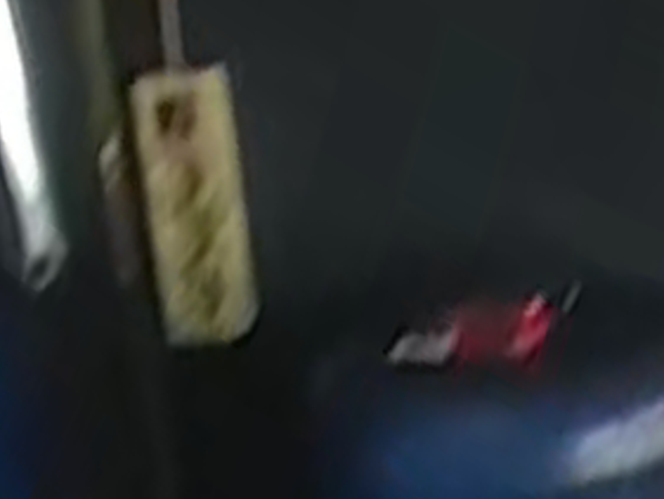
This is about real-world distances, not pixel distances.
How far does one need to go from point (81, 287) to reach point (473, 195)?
0.277 metres

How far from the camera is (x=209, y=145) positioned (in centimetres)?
121.7

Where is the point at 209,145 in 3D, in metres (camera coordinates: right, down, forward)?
(-0.082, -0.069, 1.217)

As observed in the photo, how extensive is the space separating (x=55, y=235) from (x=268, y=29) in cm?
20.0

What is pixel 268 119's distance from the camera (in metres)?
1.239

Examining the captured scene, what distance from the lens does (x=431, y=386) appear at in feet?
3.487

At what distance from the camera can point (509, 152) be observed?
1.203 m

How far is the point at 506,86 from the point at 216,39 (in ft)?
0.645

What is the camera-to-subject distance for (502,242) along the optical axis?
1.196 metres

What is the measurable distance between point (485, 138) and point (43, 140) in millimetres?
297

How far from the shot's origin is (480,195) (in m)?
1.189

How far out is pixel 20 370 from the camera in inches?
50.45

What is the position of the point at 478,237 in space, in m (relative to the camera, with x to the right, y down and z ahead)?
(0.096, -0.008, 1.186)

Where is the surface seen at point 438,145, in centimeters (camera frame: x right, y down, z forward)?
(6.9, -6.7, 117.1)

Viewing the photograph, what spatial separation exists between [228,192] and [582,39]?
26.0 cm

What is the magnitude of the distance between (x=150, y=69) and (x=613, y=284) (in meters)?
0.338

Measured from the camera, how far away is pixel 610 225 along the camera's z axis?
4.010ft

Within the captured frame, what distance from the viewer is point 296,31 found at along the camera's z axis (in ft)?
4.007
